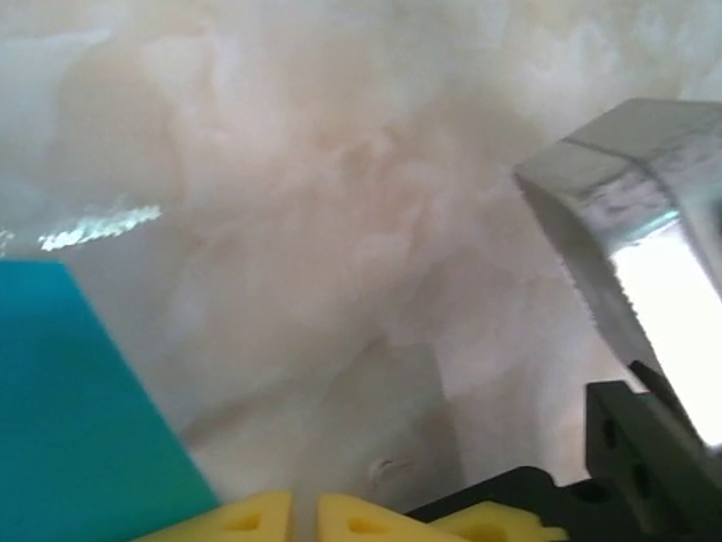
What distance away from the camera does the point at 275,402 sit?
116 mm

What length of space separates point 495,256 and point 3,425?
0.117m

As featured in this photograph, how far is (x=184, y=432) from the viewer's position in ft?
0.338

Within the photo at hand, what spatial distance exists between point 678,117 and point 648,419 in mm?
59

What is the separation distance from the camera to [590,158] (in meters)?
0.083

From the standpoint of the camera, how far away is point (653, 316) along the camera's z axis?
71 millimetres

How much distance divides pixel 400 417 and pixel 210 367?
5.1cm

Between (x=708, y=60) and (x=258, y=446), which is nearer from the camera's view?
(x=258, y=446)

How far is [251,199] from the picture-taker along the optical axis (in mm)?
110

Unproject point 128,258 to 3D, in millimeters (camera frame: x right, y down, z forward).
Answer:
(-36, -2, 95)

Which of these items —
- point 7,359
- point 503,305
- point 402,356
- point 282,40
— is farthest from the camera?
point 503,305

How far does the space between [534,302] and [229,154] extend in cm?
10.0

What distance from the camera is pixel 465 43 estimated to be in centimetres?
14.7

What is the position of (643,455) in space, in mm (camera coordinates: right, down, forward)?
(47, 31, 108)

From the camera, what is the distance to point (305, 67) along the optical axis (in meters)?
0.116

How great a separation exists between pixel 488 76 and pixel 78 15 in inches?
3.83

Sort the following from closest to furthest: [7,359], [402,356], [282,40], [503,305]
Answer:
[7,359], [282,40], [402,356], [503,305]

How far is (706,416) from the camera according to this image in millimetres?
75

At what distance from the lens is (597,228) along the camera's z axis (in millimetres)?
71

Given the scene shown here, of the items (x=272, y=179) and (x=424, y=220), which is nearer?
(x=272, y=179)

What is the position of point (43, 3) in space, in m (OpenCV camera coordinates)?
(-0.045, -0.038, 0.084)

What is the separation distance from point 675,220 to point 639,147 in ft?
0.041
